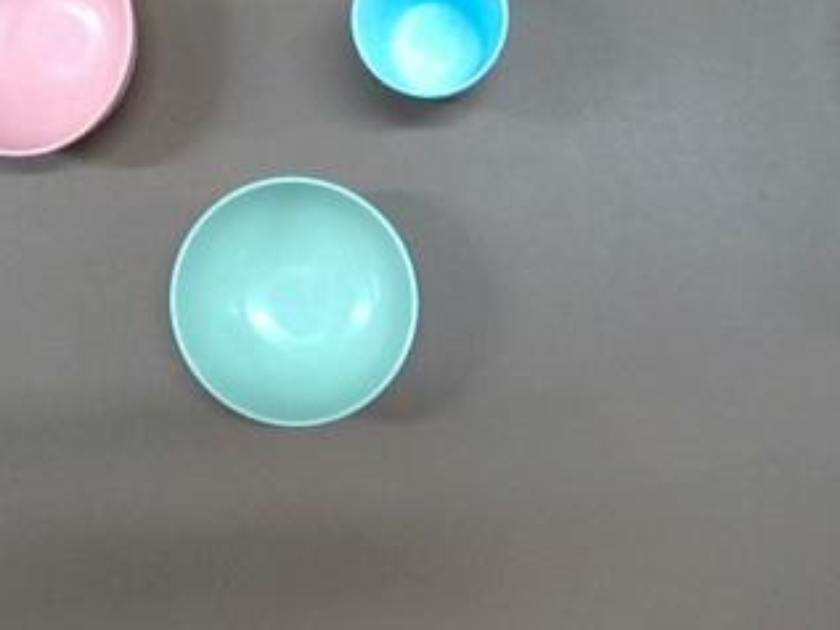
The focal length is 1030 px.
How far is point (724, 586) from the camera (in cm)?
61.7
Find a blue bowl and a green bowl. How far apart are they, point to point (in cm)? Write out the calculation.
Blue bowl: at (427, 3), depth ≈ 57.4 cm
Green bowl: at (292, 281), depth ≈ 60.3 cm
Gap in the image plane ≈ 17.3 cm
Depth gap = 60.3 - 57.4 = 2.9 cm
Straight-line distance = √(gap in the image plane² + depth gap²) = √(17.3² + 2.9²) = 17.5 cm
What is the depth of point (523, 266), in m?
0.60
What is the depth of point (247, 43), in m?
0.59
